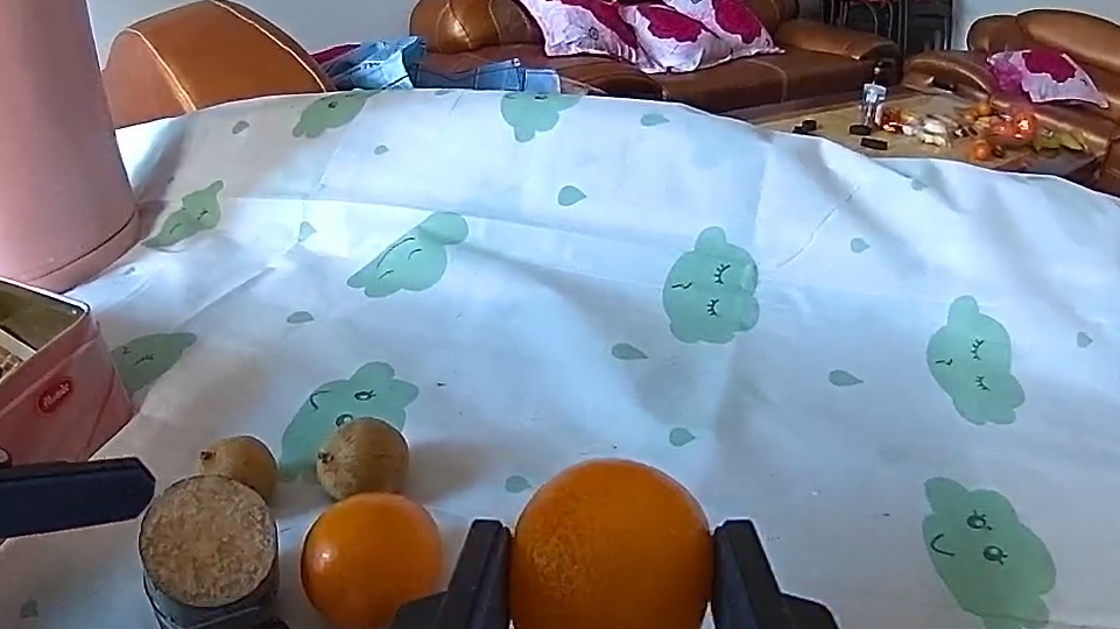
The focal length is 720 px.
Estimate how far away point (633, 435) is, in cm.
23.7
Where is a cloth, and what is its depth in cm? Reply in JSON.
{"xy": [542, 282], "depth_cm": 31.3}
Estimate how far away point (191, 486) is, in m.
0.157
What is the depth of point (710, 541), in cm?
11.2
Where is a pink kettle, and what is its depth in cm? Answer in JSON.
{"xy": [30, 192], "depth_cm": 29.8}
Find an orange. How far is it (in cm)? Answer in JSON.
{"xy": [613, 550], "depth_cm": 10.6}
